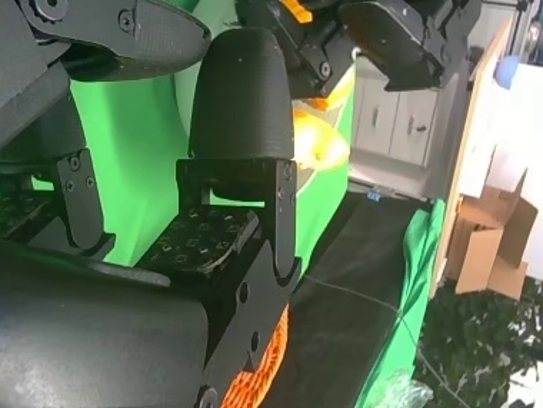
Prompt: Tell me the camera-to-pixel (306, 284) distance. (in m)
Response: 1.31 m.

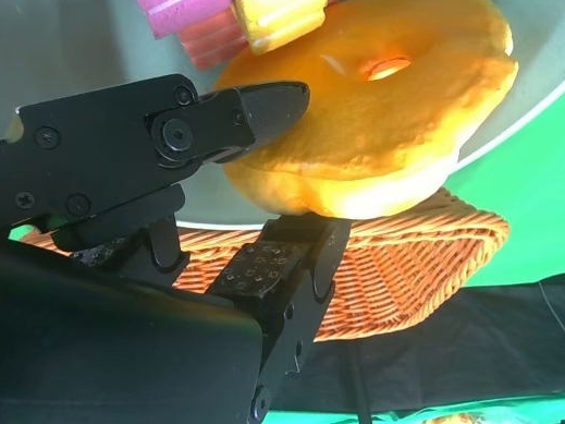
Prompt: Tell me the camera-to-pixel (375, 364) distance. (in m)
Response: 0.84 m.

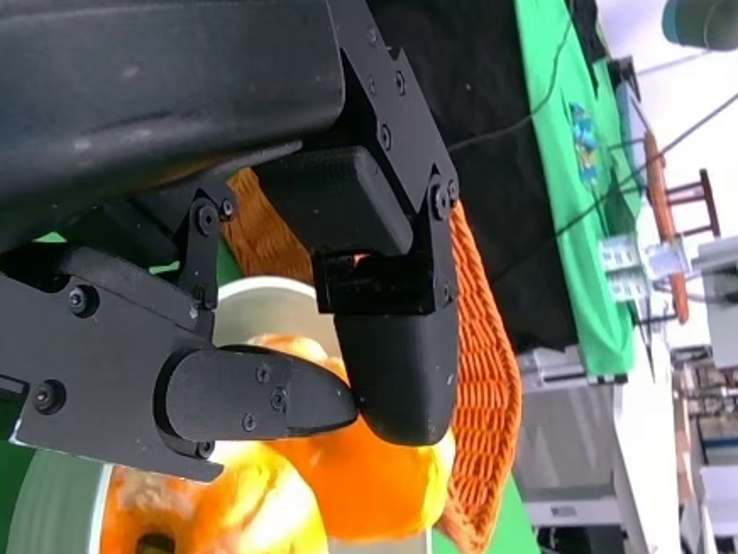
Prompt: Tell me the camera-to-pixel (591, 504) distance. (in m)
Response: 1.27 m.

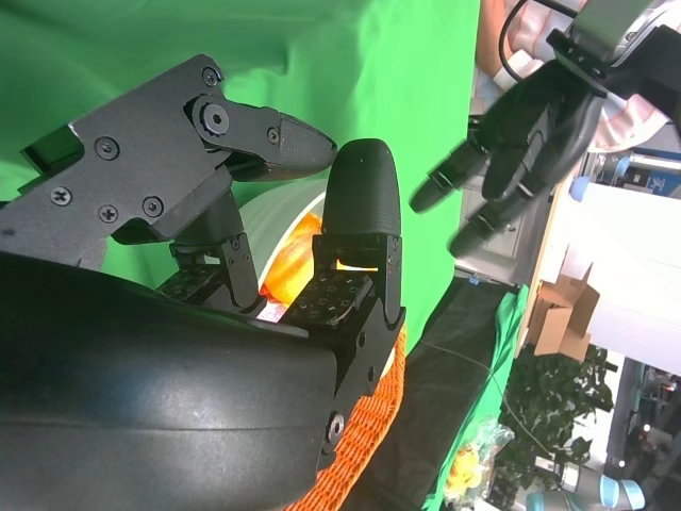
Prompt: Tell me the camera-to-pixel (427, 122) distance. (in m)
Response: 0.56 m.

